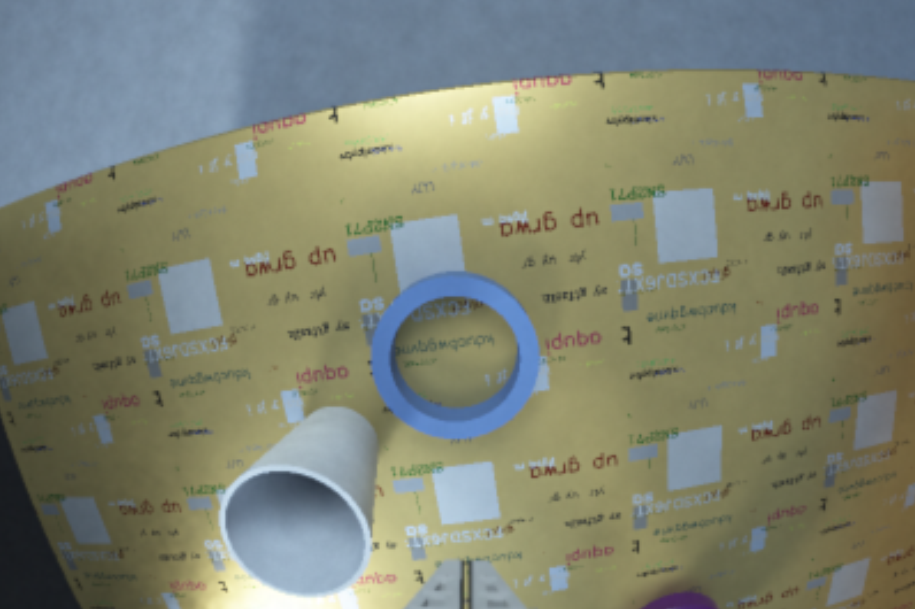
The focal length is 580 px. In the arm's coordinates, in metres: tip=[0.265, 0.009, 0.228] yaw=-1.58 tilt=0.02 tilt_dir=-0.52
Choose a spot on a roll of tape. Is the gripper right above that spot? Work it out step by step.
Roll of tape: at (454, 417)
Spot straight below the gripper: (467, 343)
Offset right in the image ≈ -0.008 m
Offset up in the image ≈ -0.042 m
Image right, in the arm's axes = (cos(yaw), sin(yaw)) = (cos(-1.58), sin(-1.58)) = (-0.009, -1.000)
Image up, in the arm's axes = (-sin(yaw), cos(yaw)) = (1.000, -0.009)
Move = offset right × image right + offset up × image up = -0.008 × (-0.009, -1.000) + (-0.042) × (1.000, -0.009) = (-0.042, 0.008) m
Goal = tip + move = (0.265, 0.009) + (-0.042, 0.008) = (0.223, 0.017) m
Length of the move = √((-0.042)² + 0.008²) = 0.043 m
Lined up (within 0.02 m)? 0.043 ≥ 0.02, so no
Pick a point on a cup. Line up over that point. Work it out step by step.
Cup: at (304, 513)
Spot straight below the gripper: (467, 343)
Offset right in the image ≈ -0.098 m
Offset up in the image ≈ -0.097 m
Image right, in the arm's axes = (cos(yaw), sin(yaw)) = (cos(-1.58), sin(-1.58)) = (-0.009, -1.000)
Image up, in the arm's axes = (-sin(yaw), cos(yaw)) = (1.000, -0.009)
Move = offset right × image right + offset up × image up = -0.098 × (-0.009, -1.000) + (-0.097) × (1.000, -0.009) = (-0.096, 0.099) m
Goal = tip + move = (0.265, 0.009) + (-0.096, 0.099) = (0.169, 0.108) m
Length of the move = √((-0.096)² + 0.099²) = 0.138 m
Lined up before the move (within 0.02 m)? 0.138 ≥ 0.02, so no
